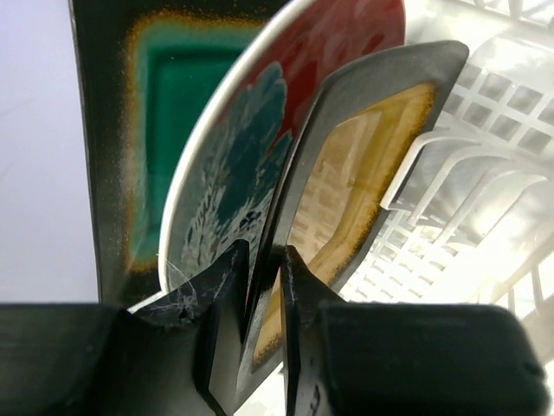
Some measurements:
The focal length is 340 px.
**Can you tell how far pixel x=82, y=153 is from the camera? Round it.**
41 centimeters

**distance camera pixel x=159, y=32
Round it.**
15 centimeters

**Say which is nearer to the lens: pixel x=168, y=12 or pixel x=305, y=272.**
Pixel x=305, y=272

**What's the extra depth of pixel x=390, y=174 beyond pixel x=409, y=108? Round it.**
5 centimeters

**What depth does the camera see pixel x=421, y=204 at? Round it.**
28 centimeters

